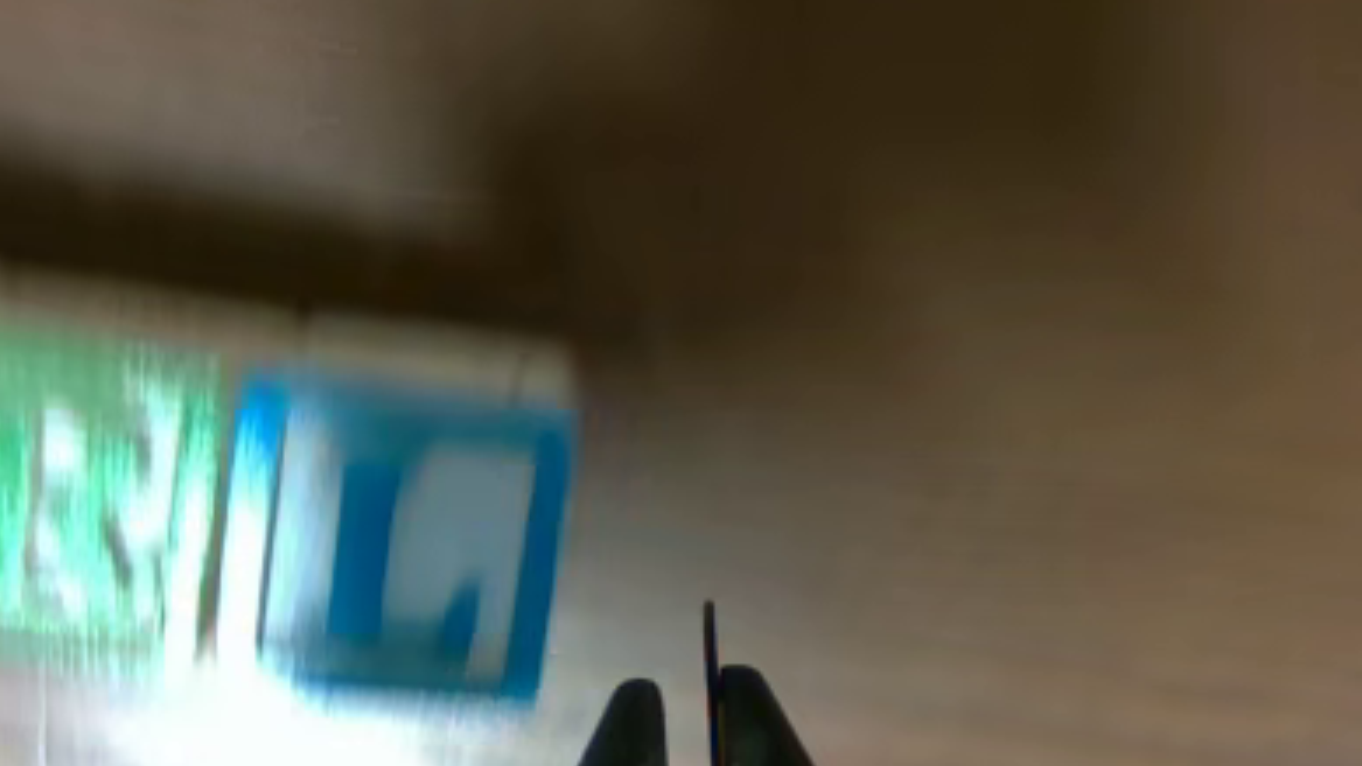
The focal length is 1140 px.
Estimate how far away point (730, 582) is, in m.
0.14
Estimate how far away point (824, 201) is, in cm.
13.0
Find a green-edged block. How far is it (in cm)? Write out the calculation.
Position in the image: (43, 435)
Edges: (13, 656), (53, 337)
Apparent size = sqrt((53 - 13)**2 + (656 - 337)**2) = 321 px
Actual size ~ 2.9 cm
Distance from the camera = focal length * actual size / apparent size = 1140 * 2.9 / 321 = 10.3 cm
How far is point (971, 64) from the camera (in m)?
0.13
